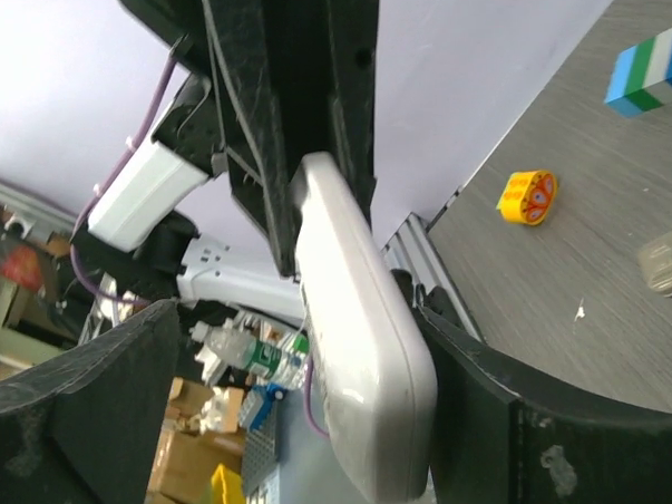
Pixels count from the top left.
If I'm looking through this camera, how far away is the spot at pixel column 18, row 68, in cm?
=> Its depth is about 66.3 cm.
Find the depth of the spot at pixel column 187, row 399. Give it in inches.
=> 144.5 in.
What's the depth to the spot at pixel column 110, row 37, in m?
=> Maybe 0.655 m.
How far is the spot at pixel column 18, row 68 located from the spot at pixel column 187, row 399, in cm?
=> I'd say 339.6 cm.
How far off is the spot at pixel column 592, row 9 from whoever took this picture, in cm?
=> Somewhere near 70.3 cm.
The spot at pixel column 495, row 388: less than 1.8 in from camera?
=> no
